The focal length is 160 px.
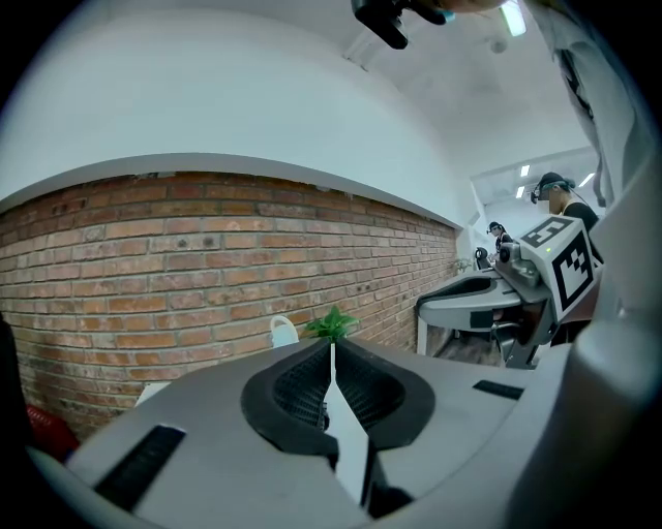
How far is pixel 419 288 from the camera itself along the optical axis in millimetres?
1120

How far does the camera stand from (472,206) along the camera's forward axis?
1.600 metres

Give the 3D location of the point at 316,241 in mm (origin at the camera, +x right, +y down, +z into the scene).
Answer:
(-66, -98, 653)

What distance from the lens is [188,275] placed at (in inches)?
15.56

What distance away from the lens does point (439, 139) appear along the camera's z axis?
151.3cm

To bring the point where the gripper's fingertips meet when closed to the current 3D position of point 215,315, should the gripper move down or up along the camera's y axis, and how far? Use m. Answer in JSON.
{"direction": "down", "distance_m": 0.116}

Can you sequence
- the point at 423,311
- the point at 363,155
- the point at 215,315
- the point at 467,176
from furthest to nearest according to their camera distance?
the point at 467,176
the point at 363,155
the point at 215,315
the point at 423,311

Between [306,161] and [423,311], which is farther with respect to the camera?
[306,161]

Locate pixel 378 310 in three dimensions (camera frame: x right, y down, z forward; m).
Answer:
(0.262, 0.260, 0.840)

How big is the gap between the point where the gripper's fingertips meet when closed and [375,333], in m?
0.826

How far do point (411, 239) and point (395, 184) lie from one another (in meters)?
0.476

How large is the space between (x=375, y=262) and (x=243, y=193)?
2.341ft

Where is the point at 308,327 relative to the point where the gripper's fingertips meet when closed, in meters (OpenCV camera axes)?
(-0.083, 0.154, 0.383)

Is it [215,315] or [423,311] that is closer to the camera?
[423,311]

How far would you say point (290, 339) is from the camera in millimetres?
407

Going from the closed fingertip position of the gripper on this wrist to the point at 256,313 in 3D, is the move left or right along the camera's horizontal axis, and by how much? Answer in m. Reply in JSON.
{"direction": "left", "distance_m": 0.274}

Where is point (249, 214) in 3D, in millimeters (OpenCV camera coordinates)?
(-293, -180, 509)

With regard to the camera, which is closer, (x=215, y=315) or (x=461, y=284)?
(x=461, y=284)

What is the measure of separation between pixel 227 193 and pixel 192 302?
386 millimetres

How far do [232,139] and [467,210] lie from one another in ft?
8.237

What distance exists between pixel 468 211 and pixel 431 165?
1.062 metres

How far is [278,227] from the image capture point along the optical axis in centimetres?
56.8

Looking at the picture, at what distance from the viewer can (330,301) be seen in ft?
2.209

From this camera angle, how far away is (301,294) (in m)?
0.602

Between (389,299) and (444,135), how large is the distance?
276.4 cm

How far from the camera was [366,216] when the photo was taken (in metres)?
0.832

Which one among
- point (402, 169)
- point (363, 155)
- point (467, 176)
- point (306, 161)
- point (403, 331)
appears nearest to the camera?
point (306, 161)
